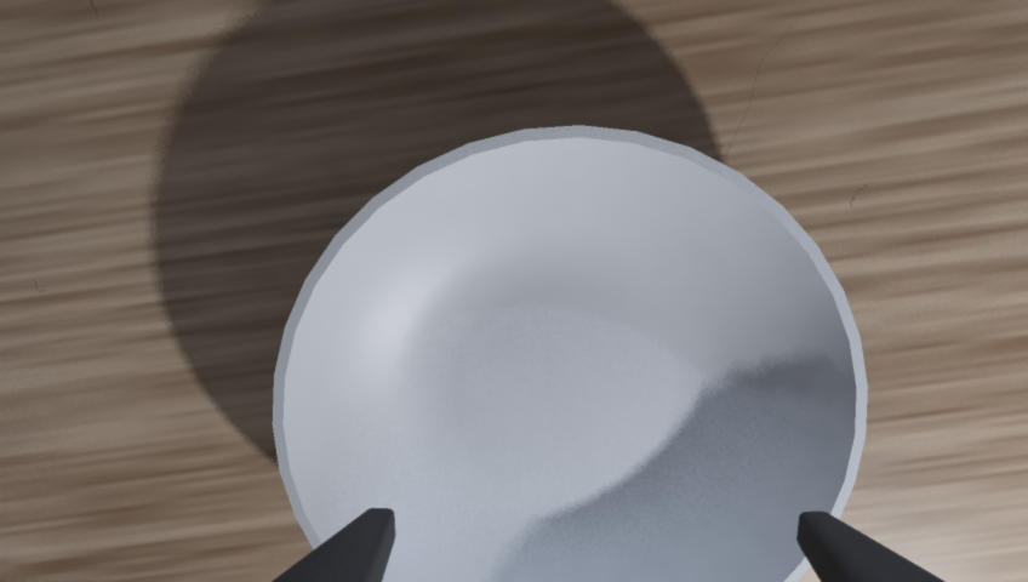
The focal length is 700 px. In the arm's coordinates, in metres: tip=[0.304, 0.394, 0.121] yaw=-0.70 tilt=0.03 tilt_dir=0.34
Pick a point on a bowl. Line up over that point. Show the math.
Bowl: pixel (572, 369)
Where the gripper would land: (555, 326)
Offset right in the image ≈ 0.005 m
Offset up in the image ≈ -0.014 m
Image right, in the arm's axes = (cos(yaw), sin(yaw)) = (cos(-0.70), sin(-0.70)) = (0.765, -0.644)
Image up, in the arm's axes = (-sin(yaw), cos(yaw)) = (0.644, 0.765)
Move = offset right × image right + offset up × image up = 0.005 × (0.765, -0.644) + (-0.014) × (0.644, 0.765) = (-0.005, -0.014) m
Target = tip + move = (0.304, 0.394) + (-0.005, -0.014) = (0.299, 0.380) m
Distance to move = √((-0.005)² + (-0.014)²) = 0.015 m
Lined up to begin with (within 0.02 m)? 0.015 < 0.02, so yes
